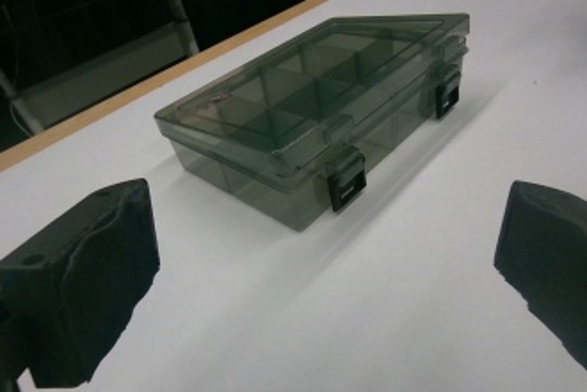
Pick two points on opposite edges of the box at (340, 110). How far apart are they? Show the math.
Physical size ≈ 20.7 cm
Edge pixels: (210, 181), (465, 43)
Size in the image = √((465 - 210)² + (181 - 43)²) = 290 px
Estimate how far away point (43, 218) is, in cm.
28.1
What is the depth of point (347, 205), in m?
0.233
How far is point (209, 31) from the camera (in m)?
1.888
